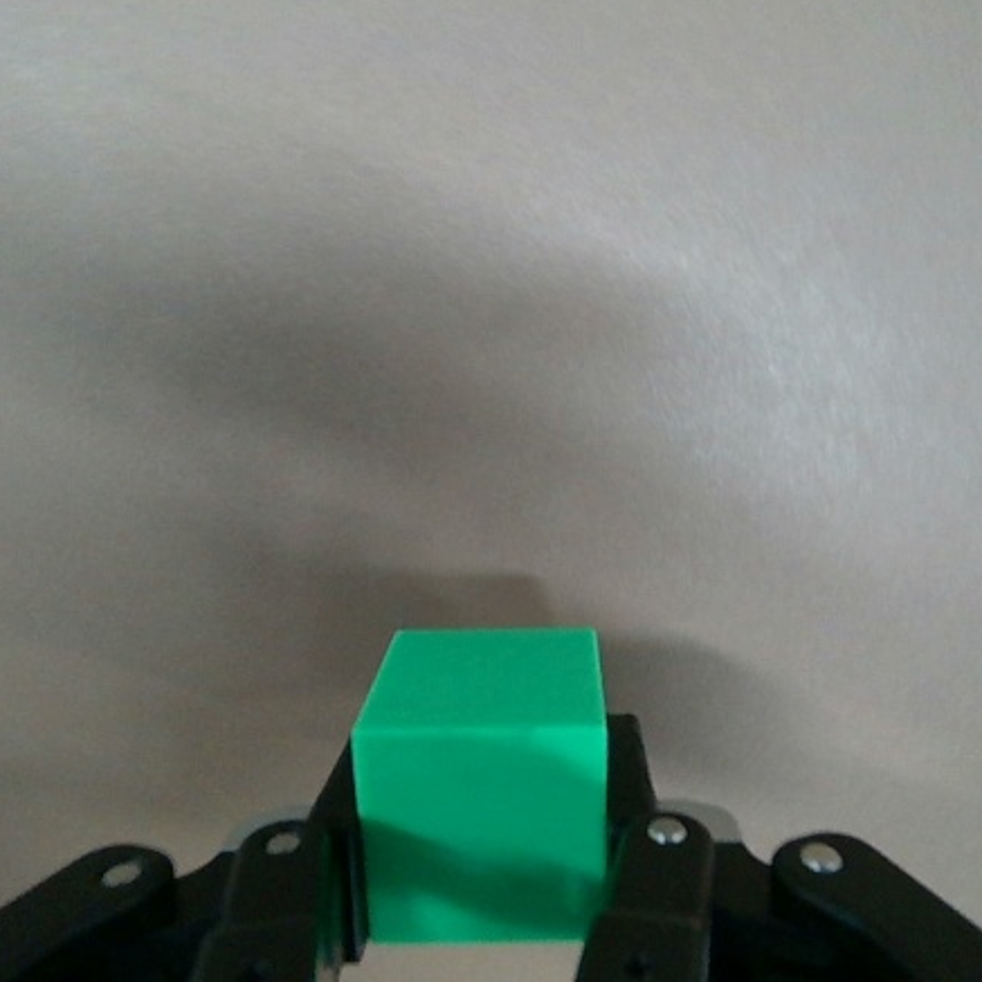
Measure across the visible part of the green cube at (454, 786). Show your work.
True size ≈ 3.5 cm
Edges: (353, 786), (605, 786)
Size in the image = 605 − 353 = 252 px
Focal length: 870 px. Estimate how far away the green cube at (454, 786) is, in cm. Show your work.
Depth = focal length × true size ÷ size in the image = 870 × 3.5 ÷ 252 = 12.1 cm
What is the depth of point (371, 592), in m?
0.174
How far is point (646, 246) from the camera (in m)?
0.164
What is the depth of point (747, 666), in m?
0.176
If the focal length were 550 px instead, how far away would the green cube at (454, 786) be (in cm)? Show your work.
Depth = focal length × true size ÷ size in the image = 550 × 3.5 ÷ 252 = 7.6 cm
